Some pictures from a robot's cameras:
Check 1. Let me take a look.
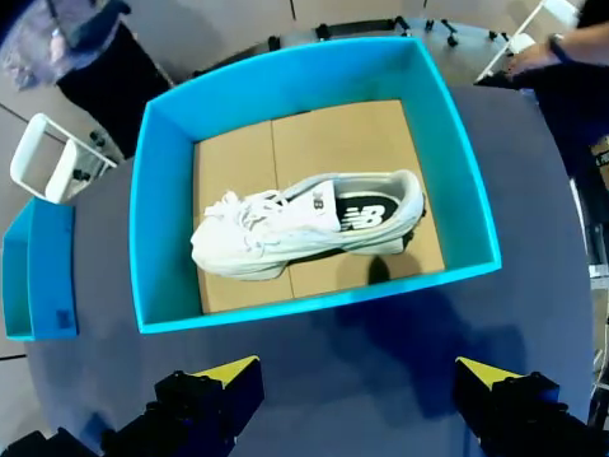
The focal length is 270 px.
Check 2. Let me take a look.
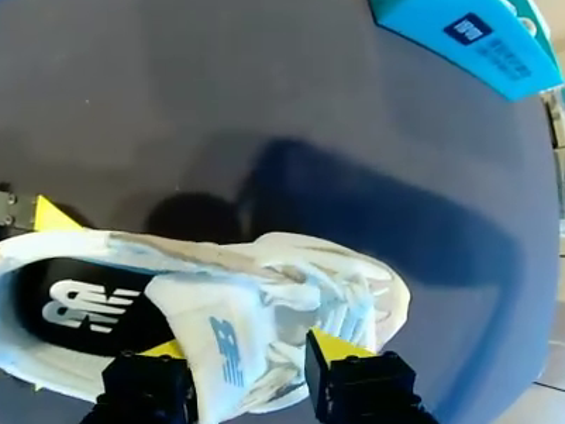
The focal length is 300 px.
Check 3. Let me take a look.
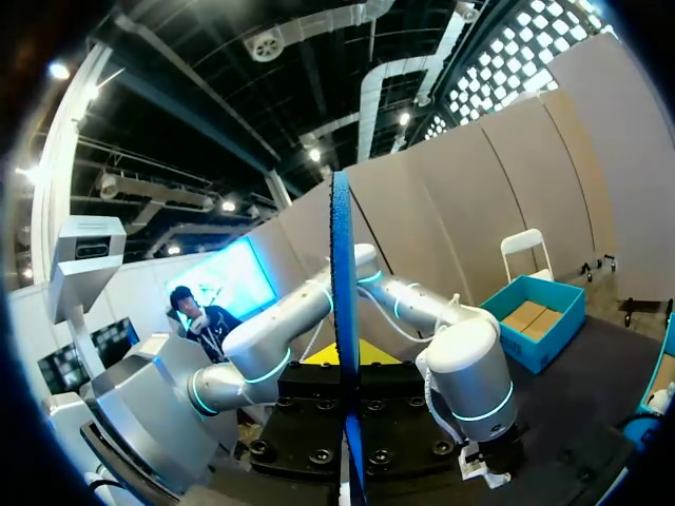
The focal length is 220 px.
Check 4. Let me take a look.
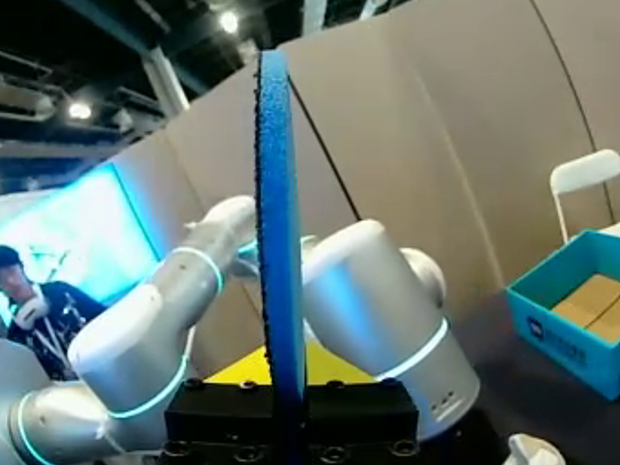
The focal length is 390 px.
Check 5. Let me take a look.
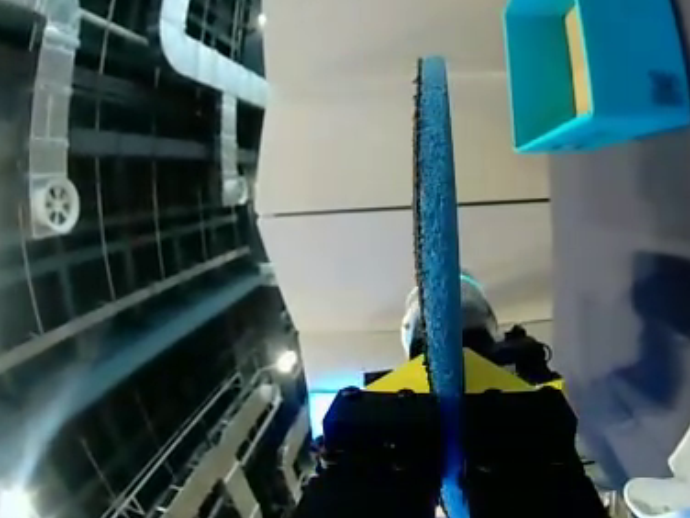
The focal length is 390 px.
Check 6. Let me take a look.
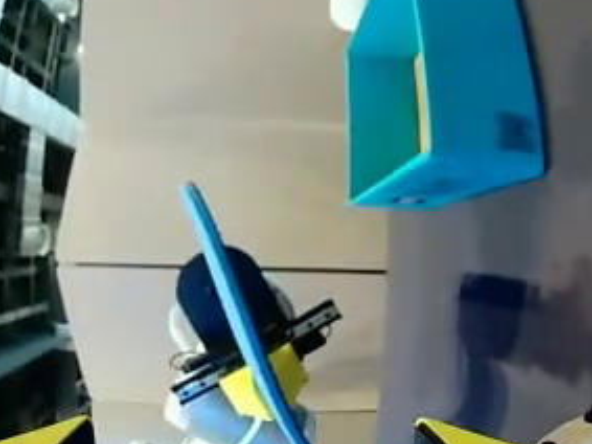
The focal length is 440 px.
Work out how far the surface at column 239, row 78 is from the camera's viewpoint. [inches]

Approximately 73.7 inches

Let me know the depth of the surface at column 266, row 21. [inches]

Approximately 71.3 inches

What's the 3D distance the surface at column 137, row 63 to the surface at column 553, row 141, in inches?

Approximately 71.3 inches

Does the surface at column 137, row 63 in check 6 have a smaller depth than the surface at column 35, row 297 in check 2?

Nope

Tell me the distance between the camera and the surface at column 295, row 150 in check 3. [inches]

Approximately 215.6 inches

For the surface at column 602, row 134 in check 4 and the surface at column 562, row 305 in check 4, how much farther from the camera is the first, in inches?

Approximately 31.8 inches

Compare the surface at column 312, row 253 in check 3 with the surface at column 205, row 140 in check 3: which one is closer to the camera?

The surface at column 312, row 253 in check 3

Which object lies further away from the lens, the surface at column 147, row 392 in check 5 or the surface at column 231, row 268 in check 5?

The surface at column 231, row 268 in check 5

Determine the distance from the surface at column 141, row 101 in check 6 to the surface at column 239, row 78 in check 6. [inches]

Approximately 17.8 inches

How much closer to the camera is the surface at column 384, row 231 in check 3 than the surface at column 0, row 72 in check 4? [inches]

76.9 inches

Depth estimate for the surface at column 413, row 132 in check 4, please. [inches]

Approximately 72.2 inches

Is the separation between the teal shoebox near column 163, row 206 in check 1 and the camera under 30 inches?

Yep

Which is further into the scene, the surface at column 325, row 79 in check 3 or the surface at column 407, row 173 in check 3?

The surface at column 325, row 79 in check 3

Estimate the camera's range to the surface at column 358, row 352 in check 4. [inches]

Approximately 11.1 inches

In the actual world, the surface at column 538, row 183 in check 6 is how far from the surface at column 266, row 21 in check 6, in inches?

Approximately 65.5 inches

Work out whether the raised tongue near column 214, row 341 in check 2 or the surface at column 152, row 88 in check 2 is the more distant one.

The surface at column 152, row 88 in check 2

